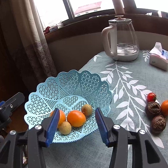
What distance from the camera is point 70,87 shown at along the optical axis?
28.4 cm

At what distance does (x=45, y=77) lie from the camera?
1.05m

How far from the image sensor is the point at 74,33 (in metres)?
0.65

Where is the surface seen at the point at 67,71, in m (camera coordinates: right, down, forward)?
(-0.183, -0.142, 0.969)

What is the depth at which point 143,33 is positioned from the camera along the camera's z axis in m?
0.40

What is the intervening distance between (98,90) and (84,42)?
0.56 m

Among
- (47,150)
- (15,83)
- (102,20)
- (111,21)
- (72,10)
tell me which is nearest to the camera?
(47,150)

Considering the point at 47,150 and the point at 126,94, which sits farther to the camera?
the point at 126,94

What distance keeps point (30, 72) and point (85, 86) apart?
1.21 m

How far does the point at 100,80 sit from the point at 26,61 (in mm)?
1217

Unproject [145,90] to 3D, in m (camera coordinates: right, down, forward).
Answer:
(0.184, 0.017, 0.221)

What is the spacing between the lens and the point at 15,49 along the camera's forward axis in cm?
95.5

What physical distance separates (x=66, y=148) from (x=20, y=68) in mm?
1434

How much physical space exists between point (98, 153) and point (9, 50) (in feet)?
5.26

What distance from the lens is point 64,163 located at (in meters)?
0.12

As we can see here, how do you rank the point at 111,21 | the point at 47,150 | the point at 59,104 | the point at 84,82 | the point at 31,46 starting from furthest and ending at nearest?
the point at 31,46, the point at 111,21, the point at 84,82, the point at 59,104, the point at 47,150

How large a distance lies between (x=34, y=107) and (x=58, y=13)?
3.091 ft

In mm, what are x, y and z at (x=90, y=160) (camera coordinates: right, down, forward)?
(15, 143, 123)

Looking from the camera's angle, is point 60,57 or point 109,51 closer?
point 109,51

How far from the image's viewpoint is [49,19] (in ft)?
2.57

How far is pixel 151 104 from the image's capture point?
0.535 feet

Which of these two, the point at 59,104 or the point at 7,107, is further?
the point at 59,104

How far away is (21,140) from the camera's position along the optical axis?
0.172 ft
